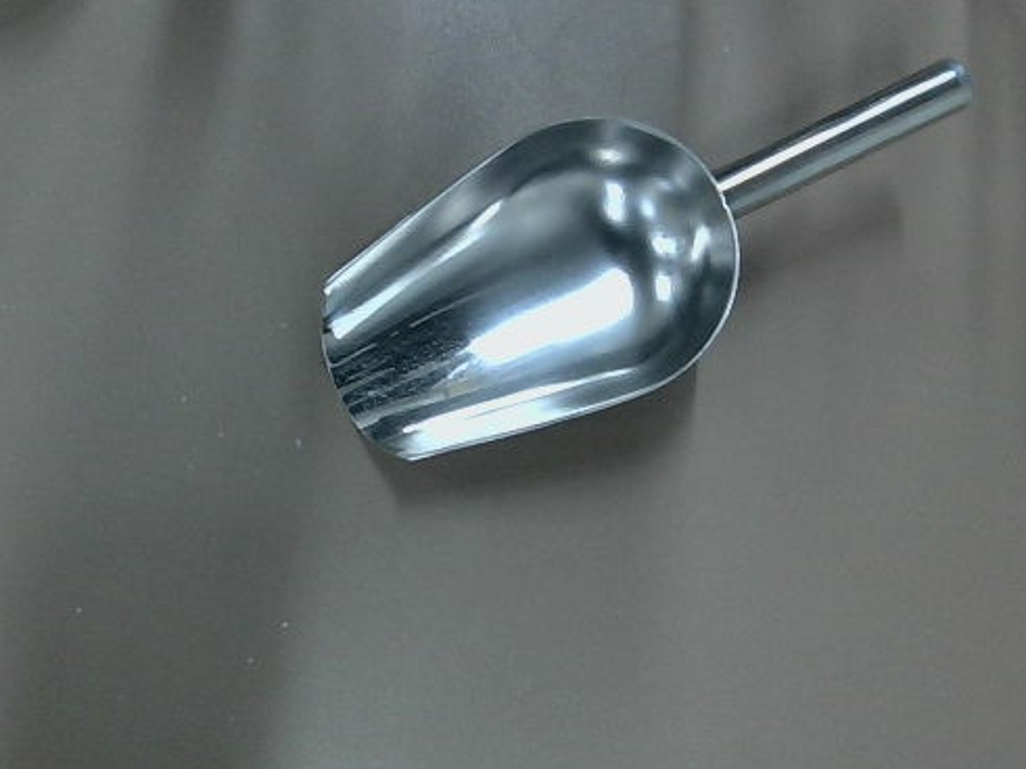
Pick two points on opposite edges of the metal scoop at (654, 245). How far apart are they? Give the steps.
True size ≈ 8.8 cm
Edge pixels: (613, 120), (694, 364)
Size in pixels = sqrt((694 - 613)^2 + (364 - 120)^2) = 257 px
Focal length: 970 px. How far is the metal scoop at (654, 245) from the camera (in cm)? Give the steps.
Depth = focal length * true size / size in pixels = 970 * 8.8 / 257 = 33.2 cm
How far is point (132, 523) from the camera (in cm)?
34.0
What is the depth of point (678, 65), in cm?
38.3
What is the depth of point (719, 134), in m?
0.38
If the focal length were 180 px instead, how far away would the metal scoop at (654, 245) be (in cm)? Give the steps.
Depth = focal length * true size / size in pixels = 180 * 8.8 / 257 = 6.2 cm
